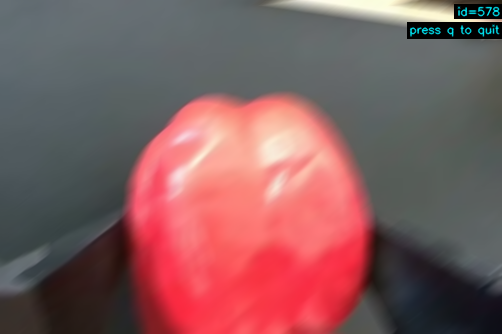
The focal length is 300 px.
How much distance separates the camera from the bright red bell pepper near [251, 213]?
3.2in.
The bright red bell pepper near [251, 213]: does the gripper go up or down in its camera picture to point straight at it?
Up.
